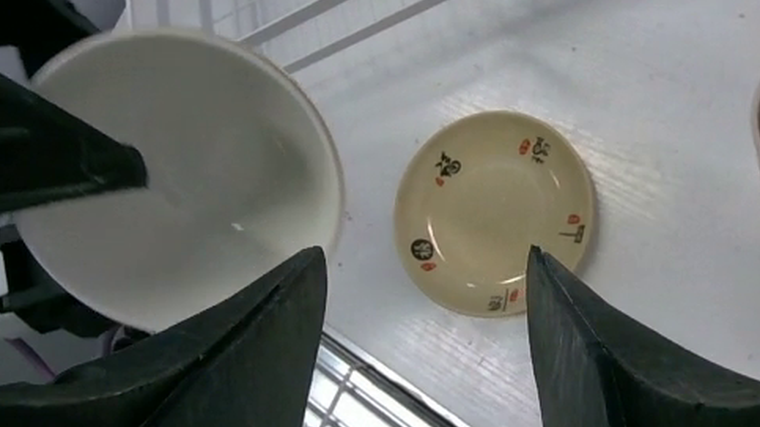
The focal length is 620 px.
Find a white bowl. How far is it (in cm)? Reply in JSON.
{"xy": [246, 191], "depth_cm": 25.0}
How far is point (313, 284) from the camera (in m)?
0.135
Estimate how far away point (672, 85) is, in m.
0.438
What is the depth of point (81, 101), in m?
0.214
